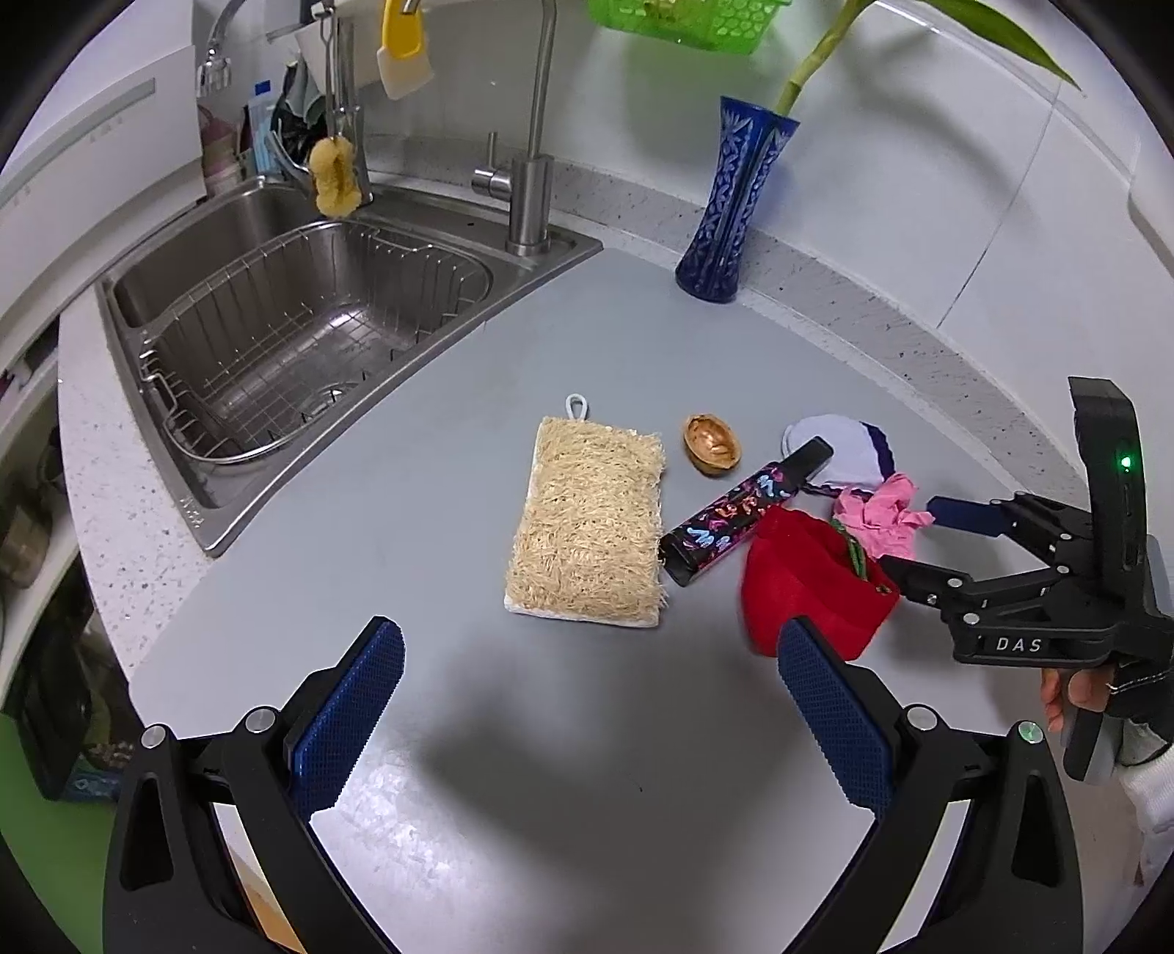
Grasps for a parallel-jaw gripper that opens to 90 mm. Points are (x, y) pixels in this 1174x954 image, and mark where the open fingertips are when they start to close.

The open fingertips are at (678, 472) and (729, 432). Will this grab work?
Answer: Yes

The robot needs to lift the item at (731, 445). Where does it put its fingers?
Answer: [[667, 445], [743, 465]]

